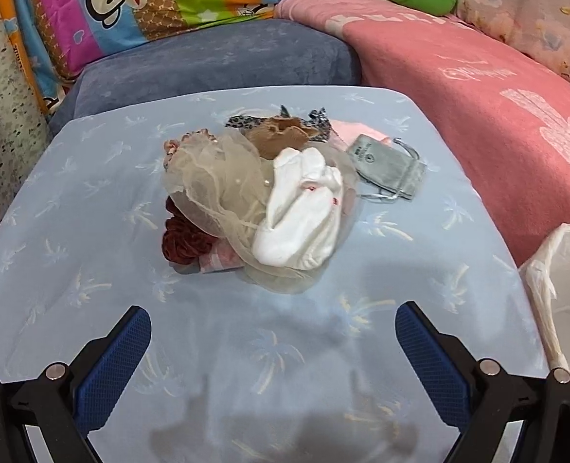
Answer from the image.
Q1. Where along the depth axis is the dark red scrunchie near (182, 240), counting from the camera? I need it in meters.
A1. Around 0.237 meters.

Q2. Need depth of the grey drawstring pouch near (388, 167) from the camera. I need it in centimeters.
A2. Estimated at 32.5 centimeters.

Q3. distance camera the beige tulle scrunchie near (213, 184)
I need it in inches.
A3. It's 9.0 inches away.

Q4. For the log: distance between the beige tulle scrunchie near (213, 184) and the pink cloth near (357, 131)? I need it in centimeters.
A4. I'd say 23.1 centimeters.

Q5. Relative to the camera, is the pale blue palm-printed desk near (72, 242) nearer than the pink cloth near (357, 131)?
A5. yep

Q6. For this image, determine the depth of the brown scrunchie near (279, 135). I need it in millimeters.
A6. The brown scrunchie near (279, 135) sits about 264 millimeters away.

